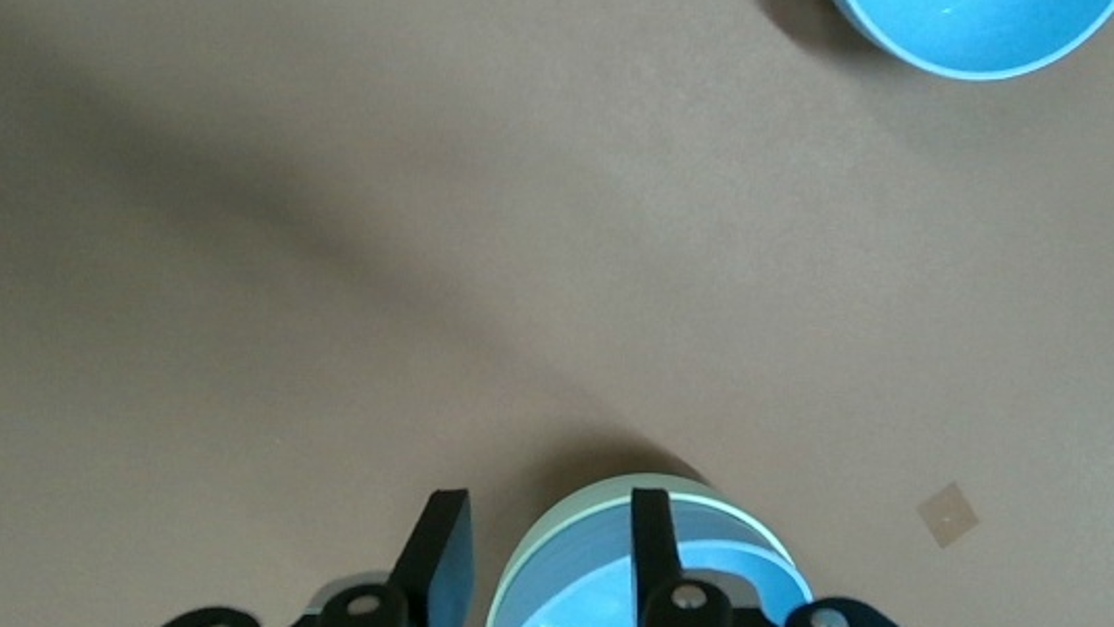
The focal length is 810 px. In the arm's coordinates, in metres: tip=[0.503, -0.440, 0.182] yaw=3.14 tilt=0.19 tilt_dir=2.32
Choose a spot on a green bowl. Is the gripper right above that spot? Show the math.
Green bowl: pixel (554, 544)
Where the gripper would land: (518, 276)
Gap right in the image ≈ 0.008 m
Gap up in the image ≈ -0.090 m
Image right, in the arm's axes = (cos(yaw), sin(yaw)) = (cos(3.14), sin(3.14)) = (-1.000, 0.002)
Image up, in the arm's axes = (-sin(yaw), cos(yaw)) = (-0.002, -1.000)
Move = gap right × image right + gap up × image up = 0.008 × (-1.000, 0.002) + (-0.090) × (-0.002, -1.000) = (-0.008, 0.090) m
Goal = tip + move = (0.503, -0.440) + (-0.008, 0.090) = (0.495, -0.350) m
Distance to move = √((-0.008)² + 0.090²) = 0.090 m
Lined up (within 0.02 m)? 0.090 ≥ 0.02, so no
